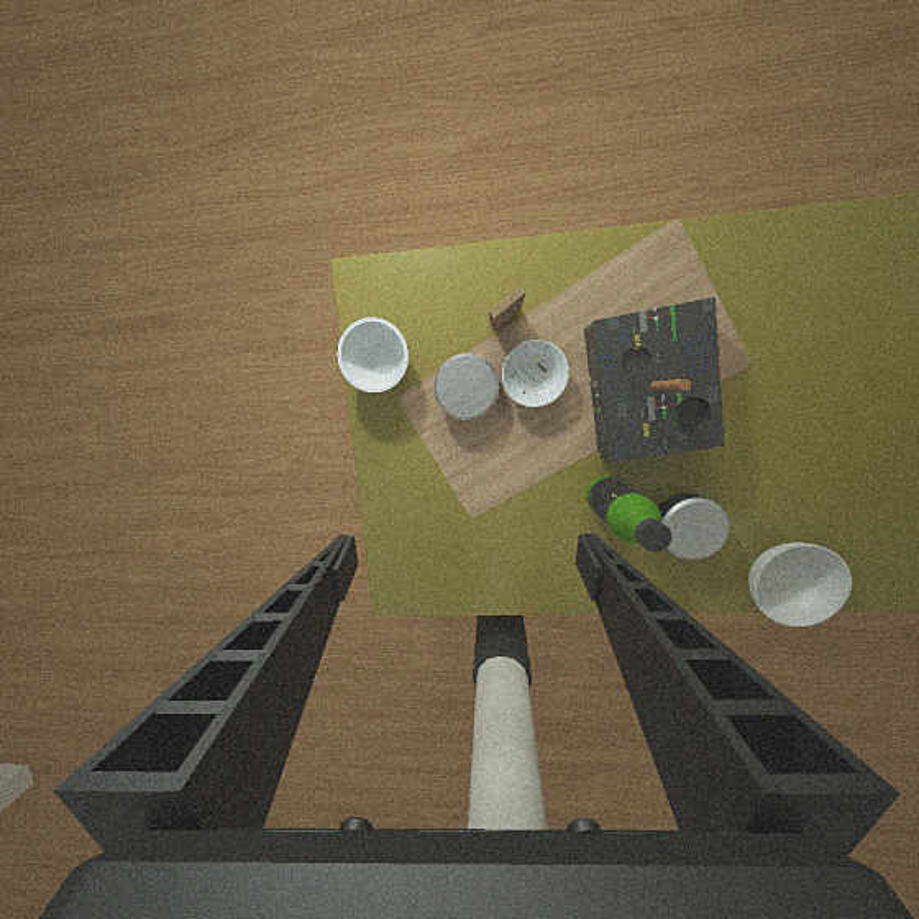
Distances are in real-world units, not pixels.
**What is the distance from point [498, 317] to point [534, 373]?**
10.0 cm

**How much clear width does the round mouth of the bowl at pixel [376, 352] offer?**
8.3 cm

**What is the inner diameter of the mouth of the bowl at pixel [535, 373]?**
8.0 cm

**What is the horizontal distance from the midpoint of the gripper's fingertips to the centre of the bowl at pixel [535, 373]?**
11.0 cm

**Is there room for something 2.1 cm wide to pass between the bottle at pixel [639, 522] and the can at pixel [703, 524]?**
yes

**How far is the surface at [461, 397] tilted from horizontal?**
0°

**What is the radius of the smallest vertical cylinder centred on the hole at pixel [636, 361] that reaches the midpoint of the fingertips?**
20.6 cm

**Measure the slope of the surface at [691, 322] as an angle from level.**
0°

